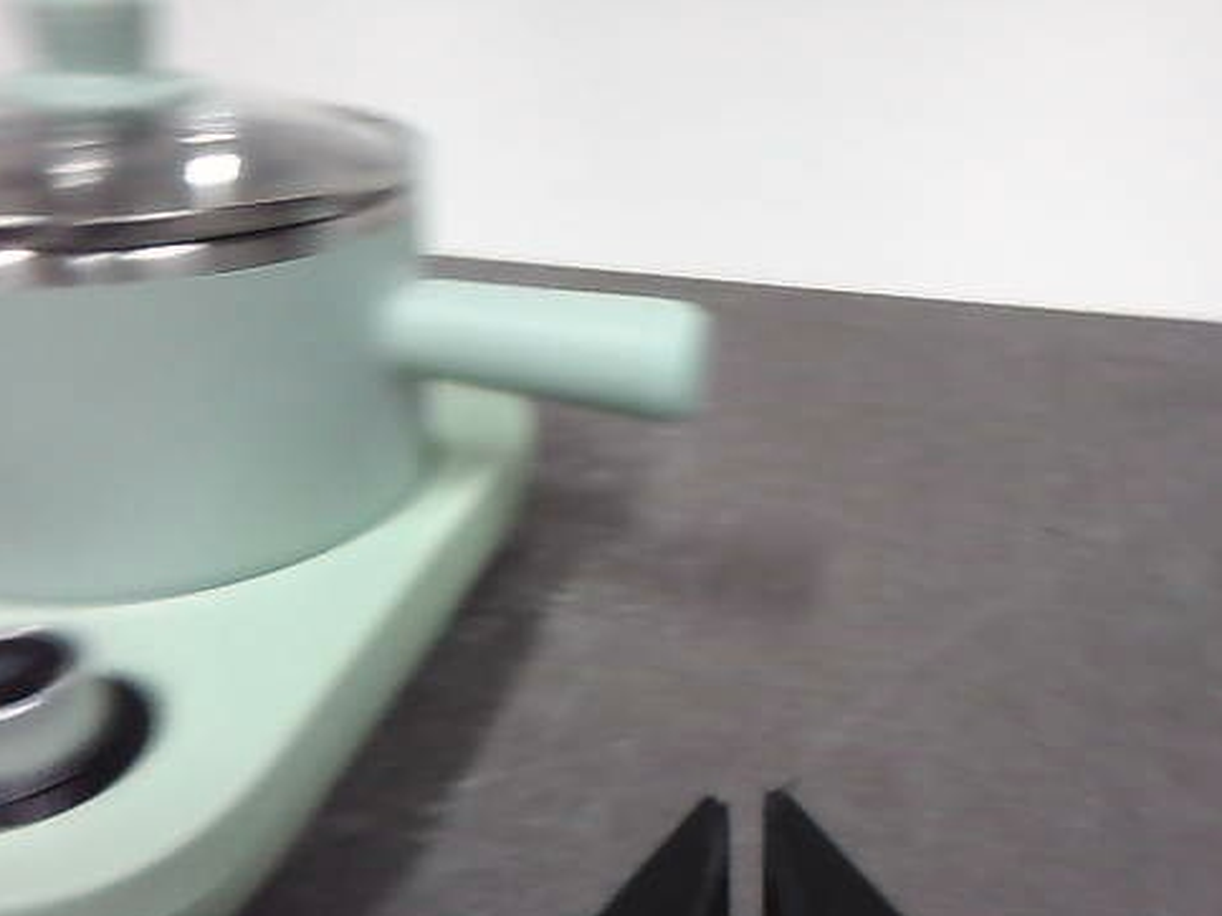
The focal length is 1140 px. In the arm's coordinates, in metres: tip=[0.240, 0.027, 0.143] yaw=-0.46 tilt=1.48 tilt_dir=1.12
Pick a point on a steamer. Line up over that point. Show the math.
Steamer: at (155, 388)
Spot straight below the gripper: below the image
Offset right in the image: about -0.135 m
Offset up in the image: about 0.154 m
Image right, in the arm's axes = (cos(yaw), sin(yaw)) = (cos(-0.46), sin(-0.46)) = (0.896, -0.444)
Image up, in the arm's axes = (-sin(yaw), cos(yaw)) = (0.444, 0.896)
Move = offset right * image right + offset up * image up = -0.135 * (0.896, -0.444) + 0.154 * (0.444, 0.896) = (-0.053, 0.198) m
Target = tip + move = (0.240, 0.027) + (-0.053, 0.198) = (0.187, 0.225) m
Distance to move = sqrt((-0.053)^2 + 0.198^2) = 0.205 m
Already lined up (within 0.02 m)? 0.205 >= 0.02, so no
